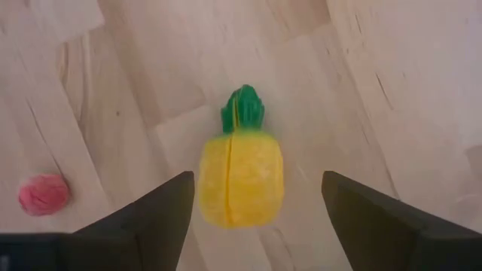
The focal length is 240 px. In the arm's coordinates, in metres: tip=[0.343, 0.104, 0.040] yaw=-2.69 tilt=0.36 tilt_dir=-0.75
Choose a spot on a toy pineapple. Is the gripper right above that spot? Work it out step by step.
Toy pineapple: pixel (242, 189)
Going straight down, the gripper lands at: (263, 174)
Gap right in the picture: about -0.009 m
Gap up in the picture: about -0.008 m
Picture right, in the arm's axes = (cos(yaw), sin(yaw)) = (cos(-2.69), sin(-2.69)) = (-0.900, -0.436)
Picture up, in the arm's axes = (-sin(yaw), cos(yaw)) = (0.436, -0.900)
Move = gap right * picture right + gap up * picture up = -0.009 * (-0.900, -0.436) + (-0.008) * (0.436, -0.900) = (0.005, 0.011) m
Target = tip + move = (0.343, 0.104) + (0.005, 0.011) = (0.348, 0.115) m
Length of the move = sqrt(0.005^2 + 0.011^2) = 0.012 m
Lined up (within 0.02 m)? 0.012 < 0.02, so yes
